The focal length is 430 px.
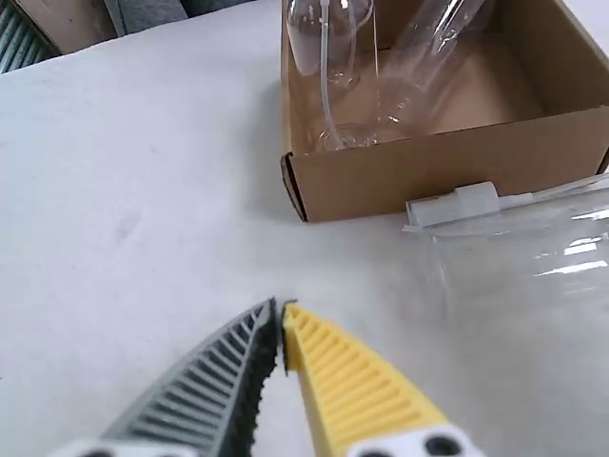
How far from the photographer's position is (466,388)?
0.673 ft

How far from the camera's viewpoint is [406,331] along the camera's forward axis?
22.7 cm

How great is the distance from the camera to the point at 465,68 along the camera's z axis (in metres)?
0.341

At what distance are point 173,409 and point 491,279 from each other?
0.192 metres

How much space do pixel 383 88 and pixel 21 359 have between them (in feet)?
1.028

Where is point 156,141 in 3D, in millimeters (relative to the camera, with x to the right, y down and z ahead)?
(-124, -73, 356)

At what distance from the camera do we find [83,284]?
0.280m

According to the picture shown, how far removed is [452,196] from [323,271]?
0.087 m

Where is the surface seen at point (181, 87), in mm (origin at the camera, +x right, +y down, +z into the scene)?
(-114, -130, 393)

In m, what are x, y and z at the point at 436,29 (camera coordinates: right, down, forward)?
(0.103, -0.160, 0.343)

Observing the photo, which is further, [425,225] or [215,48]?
[215,48]

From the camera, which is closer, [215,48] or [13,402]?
[13,402]

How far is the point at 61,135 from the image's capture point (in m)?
0.386

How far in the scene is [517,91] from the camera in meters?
0.319

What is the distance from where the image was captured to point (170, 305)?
10.31 inches

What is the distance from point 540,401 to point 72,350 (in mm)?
250

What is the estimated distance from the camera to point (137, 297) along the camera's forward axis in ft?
0.881

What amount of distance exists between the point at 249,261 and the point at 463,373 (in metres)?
0.137

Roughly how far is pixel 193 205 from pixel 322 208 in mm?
97

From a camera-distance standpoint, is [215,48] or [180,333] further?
[215,48]

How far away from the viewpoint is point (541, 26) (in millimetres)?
292
